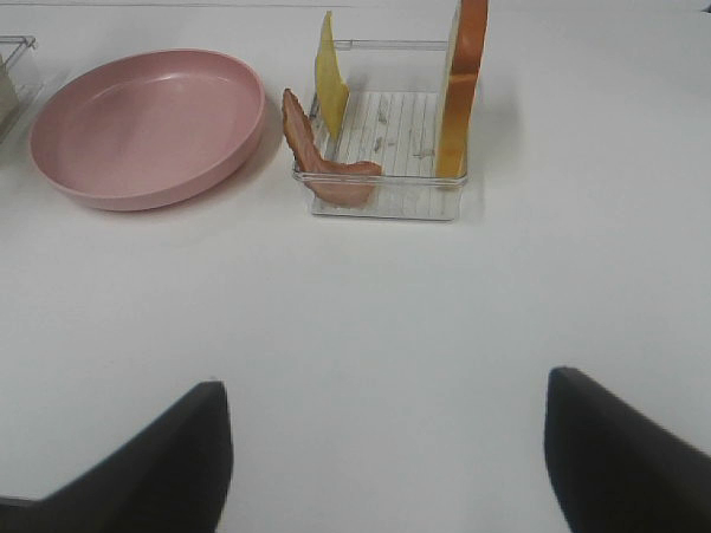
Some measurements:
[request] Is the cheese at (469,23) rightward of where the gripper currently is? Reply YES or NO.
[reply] YES.
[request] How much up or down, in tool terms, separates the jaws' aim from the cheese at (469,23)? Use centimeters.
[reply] A correction of 8.0 cm up.
